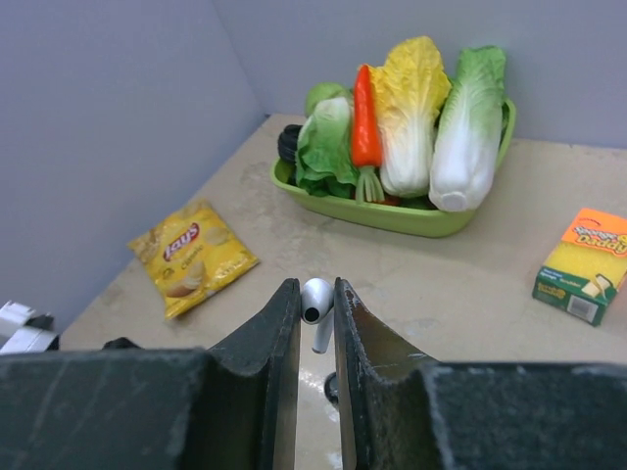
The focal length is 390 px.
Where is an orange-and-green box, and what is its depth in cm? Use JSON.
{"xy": [585, 265], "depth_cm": 41.4}
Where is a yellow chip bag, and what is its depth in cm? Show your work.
Pixel: (197, 257)
Edges: (152, 281), (230, 229)
Apparent size = √((230 − 152)² + (281 − 229)²) = 94 px
Physical size ≈ 16.4 cm
Depth = focal length × physical size / apparent size = 390 × 16.4 / 94 = 68.0 cm
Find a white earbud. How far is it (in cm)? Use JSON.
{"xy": [315, 301], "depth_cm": 14.5}
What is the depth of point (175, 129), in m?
0.798
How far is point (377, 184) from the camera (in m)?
0.525
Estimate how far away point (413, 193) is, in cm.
52.9
